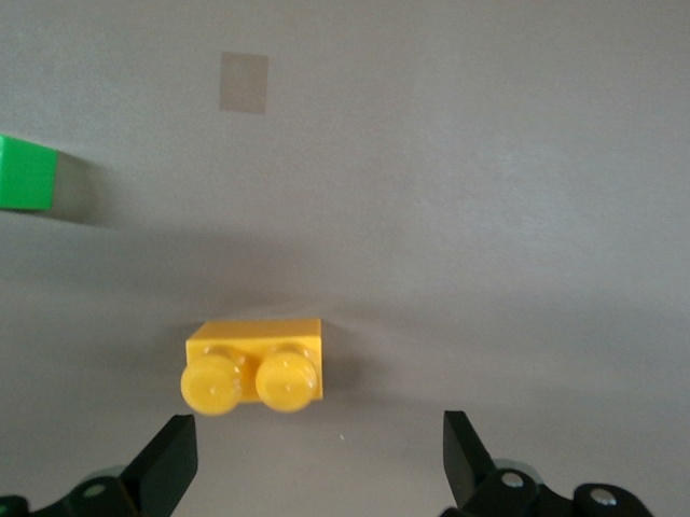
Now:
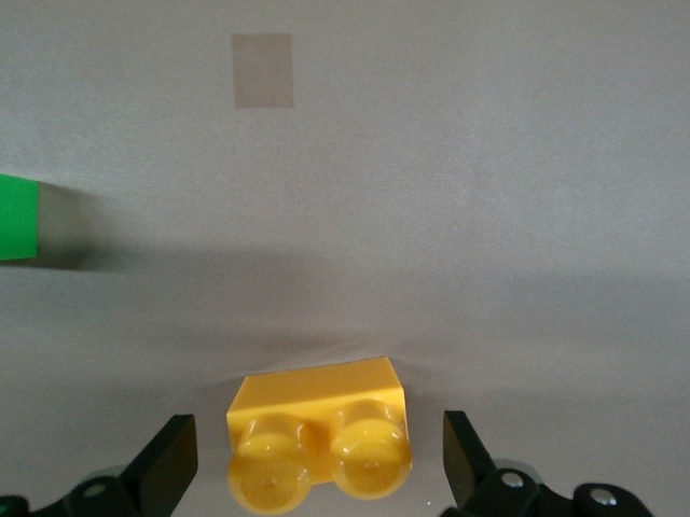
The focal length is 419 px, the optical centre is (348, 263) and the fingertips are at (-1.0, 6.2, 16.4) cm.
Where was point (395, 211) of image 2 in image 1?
[337, 205]
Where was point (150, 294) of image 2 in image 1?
[137, 249]
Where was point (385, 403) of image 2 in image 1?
[306, 346]
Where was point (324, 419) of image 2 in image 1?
[258, 352]
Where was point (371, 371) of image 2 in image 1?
[303, 324]
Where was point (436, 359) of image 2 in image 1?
[359, 324]
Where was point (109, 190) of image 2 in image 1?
[113, 163]
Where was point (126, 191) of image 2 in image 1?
[126, 165]
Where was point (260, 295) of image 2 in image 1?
[224, 259]
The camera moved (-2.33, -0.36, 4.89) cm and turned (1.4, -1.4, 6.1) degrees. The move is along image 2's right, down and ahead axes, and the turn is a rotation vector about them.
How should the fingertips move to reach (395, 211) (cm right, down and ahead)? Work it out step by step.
Match in image 1: (337, 205)
Lens distortion: small
Corrected for the turn = (337, 205) rotated by (-1.4, 1.4, -6.1) degrees = (342, 216)
Disparity in x = 342 − 395 = -53 px
Pixels from centre = 342 − 348 = -6 px
Depth = (focal length × move right − pixels from centre × move ahead) ÷ disparity = (419 × (-2.33) − (-6) × 4.89) ÷ (-53) = (-976.27 − (-29.34)) ÷ (-53) = -946.93 ÷ (-53) = 17.9 cm
Right of the camera = (x − centre x) × depth ÷ focal length = (395 − 348) × 17.9 ÷ 419 = 2.0 cm
Down from the camera = (y − centre y) × depth ÷ focal length = (211 − 263) × 17.9 ÷ 419 = -2.2 cm
From the fingertips = (right, down, depth) − fingertips = (2.0, -2.2, 17.9) − (-1.0, 6.2, 16.4) = (3.0, -8.4, 1.5) cm
Would closing now pinch that exact spot? no
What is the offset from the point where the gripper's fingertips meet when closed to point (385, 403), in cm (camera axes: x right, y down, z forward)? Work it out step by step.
Match in image 1: (306, 346)
Lens distortion: small
Corrected for the turn = (306, 346) rotated by (-1.4, 1.4, -6.1) degrees = (326, 360)
Disparity in x = 326 − 385 = -59 px
Pixels from centre = 326 − 348 = -22 px
Depth = (focal length × move right − pixels from centre × move ahead) ÷ disparity = (419 × (-2.33) − (-22) × 4.89) ÷ (-59) = (-976.27 − (-107.58)) ÷ (-59) = -868.69 ÷ (-59) = 14.7 cm
Right of the camera = (x − centre x) × depth ÷ focal length = (385 − 348) × 14.7 ÷ 419 = 1.3 cm
Down from the camera = (y − centre y) × depth ÷ focal length = (403 − 263) × 14.7 ÷ 419 = 4.9 cm
From the fingertips = (right, down, depth) − fingertips = (1.3, 4.9, 14.7) − (-1.0, 6.2, 16.4) = (2.3, -1.3, -1.7) cm
Would closing now pinch that exact spot? maybe
